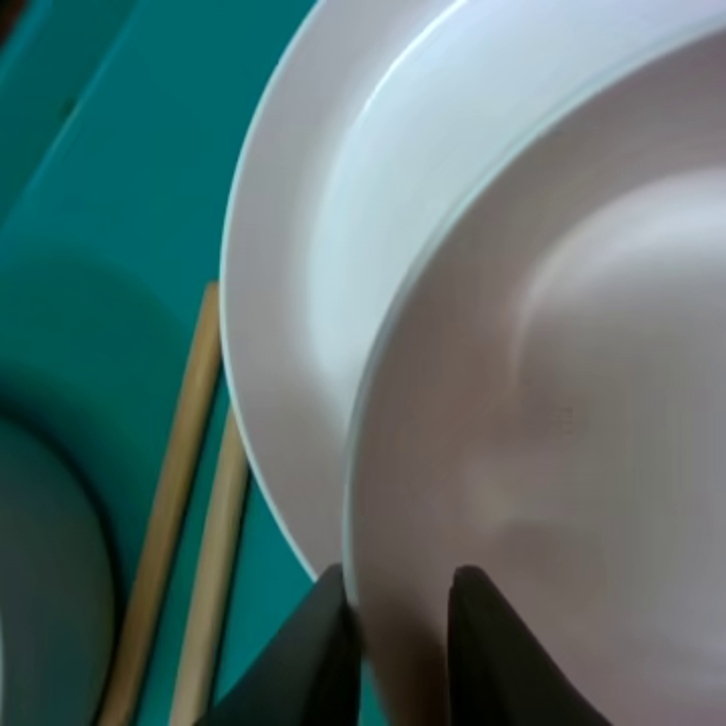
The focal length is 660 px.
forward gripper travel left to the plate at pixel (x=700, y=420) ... 32 mm
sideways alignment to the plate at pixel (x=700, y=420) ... 54 mm right
